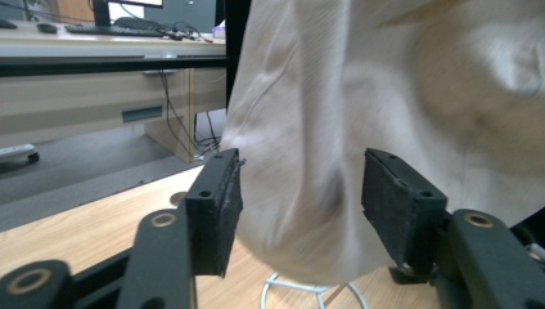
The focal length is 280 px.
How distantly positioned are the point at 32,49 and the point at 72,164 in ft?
2.549

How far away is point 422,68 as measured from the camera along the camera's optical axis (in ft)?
0.457

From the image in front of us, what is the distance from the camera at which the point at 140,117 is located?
144.7cm

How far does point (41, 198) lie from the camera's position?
128.3 centimetres

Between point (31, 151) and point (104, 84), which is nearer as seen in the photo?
point (104, 84)

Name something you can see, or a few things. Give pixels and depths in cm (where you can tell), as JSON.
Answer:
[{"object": "cap", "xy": [411, 121]}, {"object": "desk", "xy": [82, 97], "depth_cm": 121.6}]

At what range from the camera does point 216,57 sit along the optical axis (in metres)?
1.425

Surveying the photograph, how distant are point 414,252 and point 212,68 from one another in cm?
171.6

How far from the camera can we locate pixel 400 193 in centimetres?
7.8

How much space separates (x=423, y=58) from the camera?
0.453 ft

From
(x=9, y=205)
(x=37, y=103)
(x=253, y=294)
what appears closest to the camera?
(x=253, y=294)

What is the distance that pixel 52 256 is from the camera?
1.216 ft

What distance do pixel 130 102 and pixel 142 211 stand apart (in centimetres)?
108.8

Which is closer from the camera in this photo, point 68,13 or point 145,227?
point 145,227

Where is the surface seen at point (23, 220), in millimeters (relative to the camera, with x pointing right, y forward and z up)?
(-1036, 1153, -275)

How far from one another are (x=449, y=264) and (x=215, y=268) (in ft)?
0.193

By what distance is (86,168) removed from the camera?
155.4 cm

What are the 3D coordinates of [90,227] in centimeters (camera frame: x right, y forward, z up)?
(-28.0, 42.6, -11.1)
